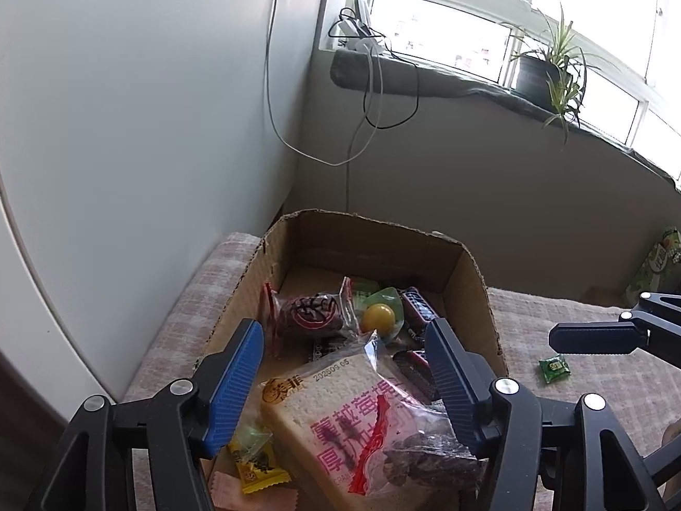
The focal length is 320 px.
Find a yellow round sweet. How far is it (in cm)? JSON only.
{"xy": [380, 318], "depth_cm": 24.2}
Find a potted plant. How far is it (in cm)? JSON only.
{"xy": [553, 68], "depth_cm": 48.1}
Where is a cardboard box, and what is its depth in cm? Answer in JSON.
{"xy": [305, 255], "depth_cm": 30.7}
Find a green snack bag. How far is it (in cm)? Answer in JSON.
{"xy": [553, 368], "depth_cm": 24.1}
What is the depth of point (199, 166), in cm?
26.3
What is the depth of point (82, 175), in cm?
12.3
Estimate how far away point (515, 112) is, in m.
0.58
